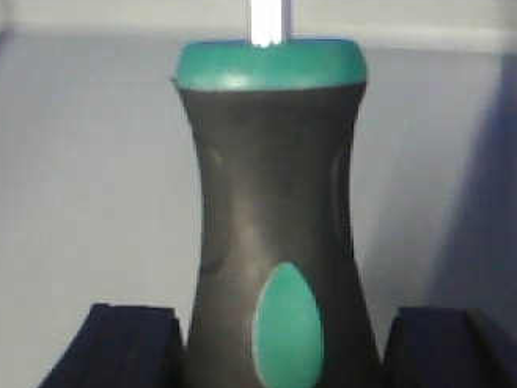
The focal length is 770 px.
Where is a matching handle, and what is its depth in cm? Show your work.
Position in the image: (280, 324)
Opposite edges: (195, 303), (363, 299)
Size in the image = √((363 − 195)² + (303 − 299)²) = 168 px
Real size ≈ 2.2 cm
Depth = focal length × real size / size in the image = 770 × 2.2 / 168 = 10.1 cm
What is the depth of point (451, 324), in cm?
11.0
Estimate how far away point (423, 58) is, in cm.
25.3
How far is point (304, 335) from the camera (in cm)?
9.7
